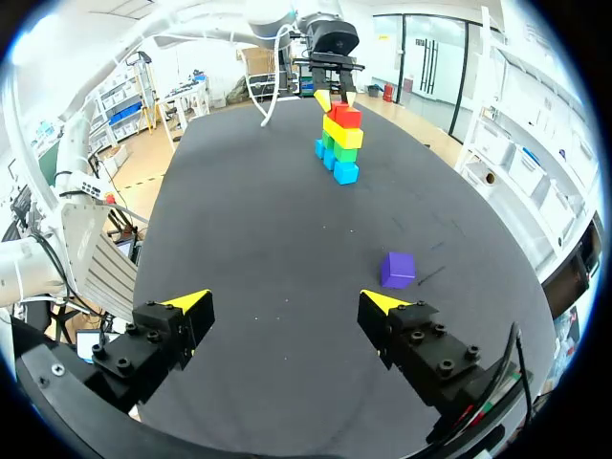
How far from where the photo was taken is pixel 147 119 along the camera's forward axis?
8.880ft

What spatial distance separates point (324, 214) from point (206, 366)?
0.243m

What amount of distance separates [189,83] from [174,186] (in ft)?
8.239

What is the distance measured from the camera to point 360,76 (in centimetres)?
352.6

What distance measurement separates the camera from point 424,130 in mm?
2340

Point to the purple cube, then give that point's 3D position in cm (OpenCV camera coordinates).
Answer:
[399, 270], at (10.8, 4.8, 18.4)

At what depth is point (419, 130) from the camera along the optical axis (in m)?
2.320

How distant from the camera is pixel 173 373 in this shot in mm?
139

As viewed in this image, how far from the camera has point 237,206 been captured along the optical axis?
11.98 inches

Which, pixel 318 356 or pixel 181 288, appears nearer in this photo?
pixel 318 356

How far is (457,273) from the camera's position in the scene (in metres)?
0.201

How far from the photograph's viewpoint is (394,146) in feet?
1.406

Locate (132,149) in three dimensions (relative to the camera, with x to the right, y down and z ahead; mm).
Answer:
(-2704, -1231, 2414)

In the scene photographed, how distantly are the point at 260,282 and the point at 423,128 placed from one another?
3.333m

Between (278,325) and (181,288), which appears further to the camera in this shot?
(181,288)

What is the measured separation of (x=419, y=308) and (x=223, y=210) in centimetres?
28.7

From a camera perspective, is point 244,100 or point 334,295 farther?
point 244,100

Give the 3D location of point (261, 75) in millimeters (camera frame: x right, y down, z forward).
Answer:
(-543, -2484, 2698)
